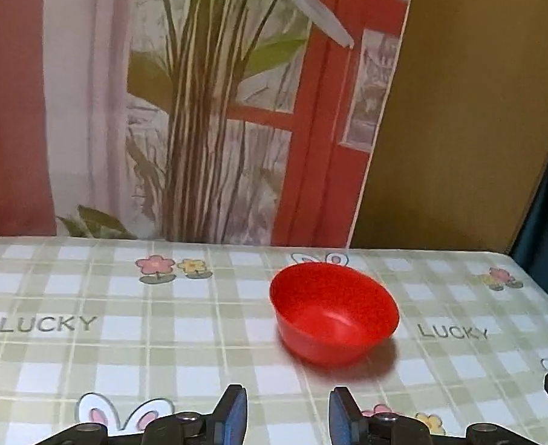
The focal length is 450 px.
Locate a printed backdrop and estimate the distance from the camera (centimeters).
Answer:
[112,62], 40.8 centimeters

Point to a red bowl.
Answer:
[334, 322]

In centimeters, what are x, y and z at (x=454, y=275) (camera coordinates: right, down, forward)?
(22.6, 6.2, 53.0)

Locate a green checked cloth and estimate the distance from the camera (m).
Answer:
(52,328), 0.339 m

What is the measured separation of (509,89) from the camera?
50.9cm

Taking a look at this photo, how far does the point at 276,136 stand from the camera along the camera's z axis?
1.613ft

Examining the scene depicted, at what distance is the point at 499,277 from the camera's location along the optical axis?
547mm

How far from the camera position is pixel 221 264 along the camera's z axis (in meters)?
0.467

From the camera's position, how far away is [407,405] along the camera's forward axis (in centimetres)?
33.0

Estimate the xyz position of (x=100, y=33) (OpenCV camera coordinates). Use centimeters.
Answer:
(-16.5, -18.7, 38.6)

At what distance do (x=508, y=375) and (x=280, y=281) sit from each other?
24.1cm

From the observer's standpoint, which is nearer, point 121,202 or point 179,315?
point 179,315

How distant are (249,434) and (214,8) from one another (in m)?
0.375

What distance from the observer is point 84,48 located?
39.1 cm

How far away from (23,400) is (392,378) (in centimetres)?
29.6

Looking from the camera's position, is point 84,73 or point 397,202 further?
point 397,202

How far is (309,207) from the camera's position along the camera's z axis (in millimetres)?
546

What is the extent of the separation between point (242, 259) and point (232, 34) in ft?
0.778

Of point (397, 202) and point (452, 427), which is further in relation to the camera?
point (397, 202)

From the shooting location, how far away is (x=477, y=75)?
494 mm
